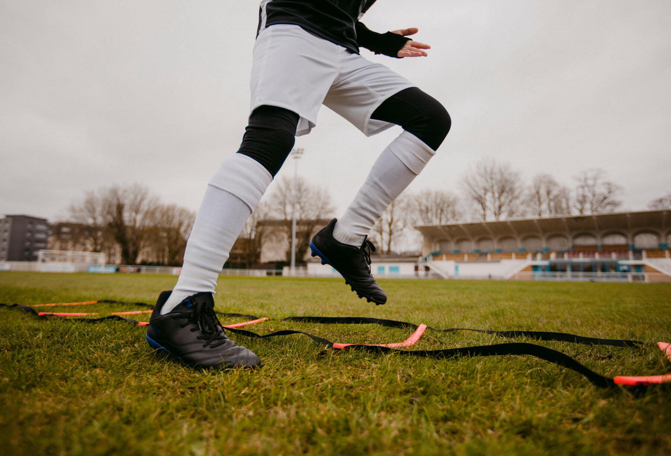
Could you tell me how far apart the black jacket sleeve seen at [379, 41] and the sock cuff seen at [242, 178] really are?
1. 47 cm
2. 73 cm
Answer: 2
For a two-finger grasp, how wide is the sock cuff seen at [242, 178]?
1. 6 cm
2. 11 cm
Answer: 2
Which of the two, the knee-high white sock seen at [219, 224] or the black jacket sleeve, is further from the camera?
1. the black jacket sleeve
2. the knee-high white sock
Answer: 1
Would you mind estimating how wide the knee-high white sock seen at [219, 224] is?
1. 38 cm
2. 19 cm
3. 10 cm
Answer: 3
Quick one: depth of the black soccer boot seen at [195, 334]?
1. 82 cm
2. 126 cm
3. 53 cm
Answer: 1
